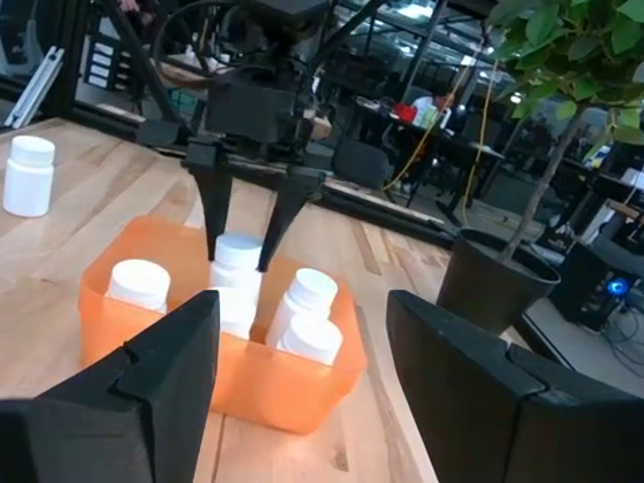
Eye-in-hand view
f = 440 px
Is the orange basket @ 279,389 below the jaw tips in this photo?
Yes.

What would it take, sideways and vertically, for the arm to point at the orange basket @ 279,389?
About 7 millimetres left and 129 millimetres down.

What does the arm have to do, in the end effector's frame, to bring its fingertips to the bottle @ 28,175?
The gripper should go 236 millimetres left, 28 millimetres down and 300 millimetres forward.

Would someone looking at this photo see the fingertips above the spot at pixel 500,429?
Yes.

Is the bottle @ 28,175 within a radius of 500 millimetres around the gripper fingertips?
Yes.

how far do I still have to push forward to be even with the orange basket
130 millimetres along the approach axis.

